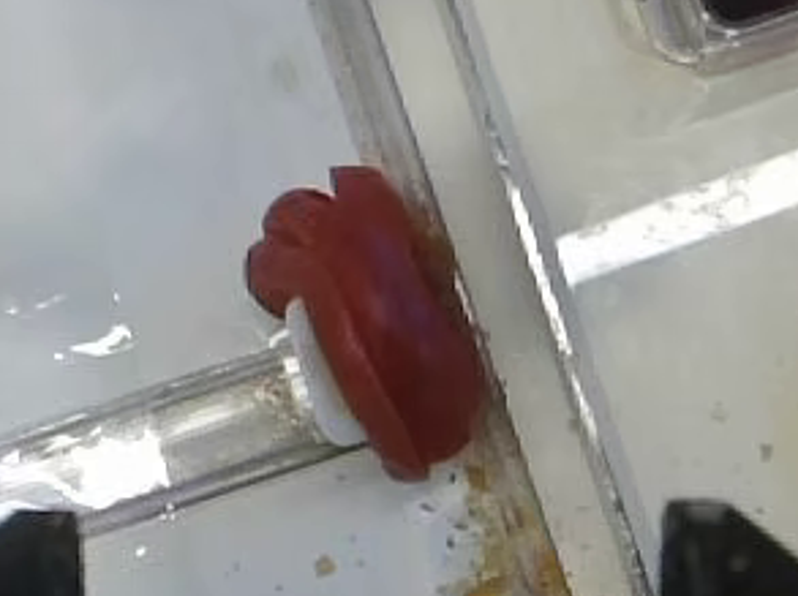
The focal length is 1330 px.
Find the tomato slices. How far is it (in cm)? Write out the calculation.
Pixel: (374, 322)
Edges: (290, 190), (462, 448)
Size in pixels = √((462 − 290)² + (448 − 190)²) = 310 px
Real size ≈ 8.0 cm
Depth = focal length × real size / size in pixels = 1330 × 8.0 / 310 = 34.3 cm
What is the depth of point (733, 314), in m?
0.375
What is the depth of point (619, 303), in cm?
37.8
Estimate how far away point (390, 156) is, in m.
0.390
